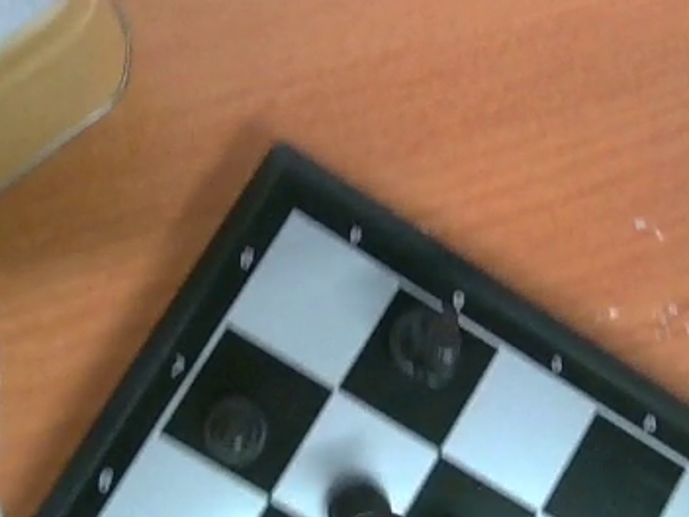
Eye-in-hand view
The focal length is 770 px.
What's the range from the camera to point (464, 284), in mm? 200
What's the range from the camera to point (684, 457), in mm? 201
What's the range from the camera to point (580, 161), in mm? 225
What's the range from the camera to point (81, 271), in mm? 204
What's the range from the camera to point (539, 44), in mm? 228
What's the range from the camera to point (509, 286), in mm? 202
